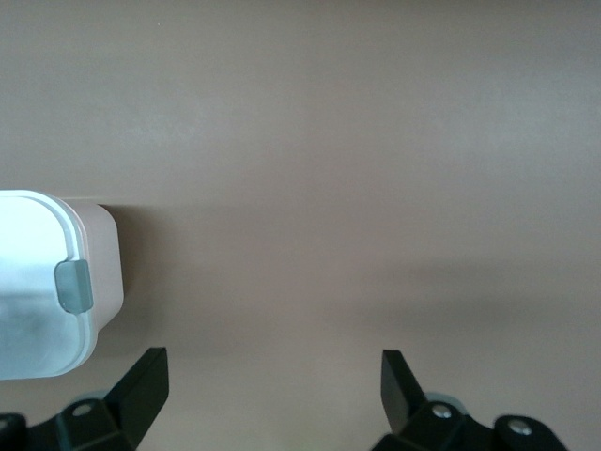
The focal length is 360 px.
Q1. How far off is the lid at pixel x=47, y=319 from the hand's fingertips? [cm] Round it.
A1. 42

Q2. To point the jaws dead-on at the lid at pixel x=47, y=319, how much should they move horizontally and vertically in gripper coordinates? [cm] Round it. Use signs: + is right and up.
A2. (-30, -9)

